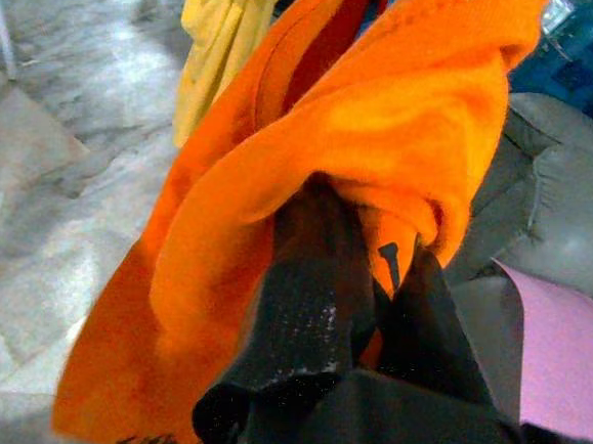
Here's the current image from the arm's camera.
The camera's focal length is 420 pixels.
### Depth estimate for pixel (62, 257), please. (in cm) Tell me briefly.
The z-distance from the camera to pixel (62, 257) is 86.3cm.

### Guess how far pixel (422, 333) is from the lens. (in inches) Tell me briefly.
Pixel (422, 333) has a depth from the camera of 2.6in.

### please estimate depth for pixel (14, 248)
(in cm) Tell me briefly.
Looking through the camera, pixel (14, 248) is about 84.5cm away.

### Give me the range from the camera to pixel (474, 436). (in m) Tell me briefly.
The distance between the lens and pixel (474, 436) is 0.067m.

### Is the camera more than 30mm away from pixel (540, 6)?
yes

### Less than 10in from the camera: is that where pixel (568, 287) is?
no

